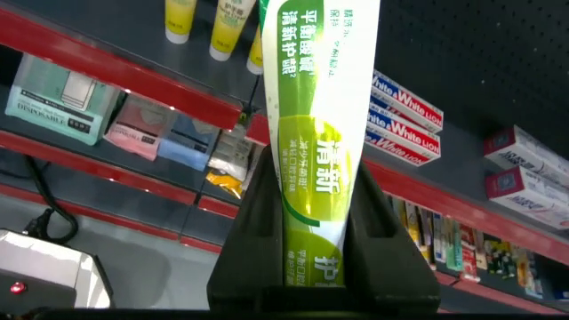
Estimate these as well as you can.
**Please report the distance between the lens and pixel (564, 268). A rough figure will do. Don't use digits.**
one hundred fourteen centimetres

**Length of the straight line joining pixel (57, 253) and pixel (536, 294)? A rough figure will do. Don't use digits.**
one hundred fifty-nine centimetres

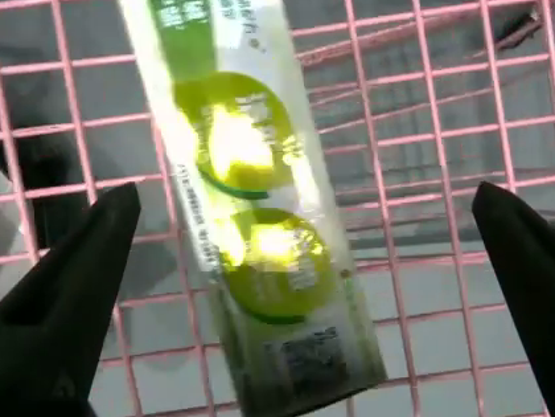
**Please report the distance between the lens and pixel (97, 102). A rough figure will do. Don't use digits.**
eighty-one centimetres

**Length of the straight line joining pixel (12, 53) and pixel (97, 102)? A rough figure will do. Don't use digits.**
nineteen centimetres

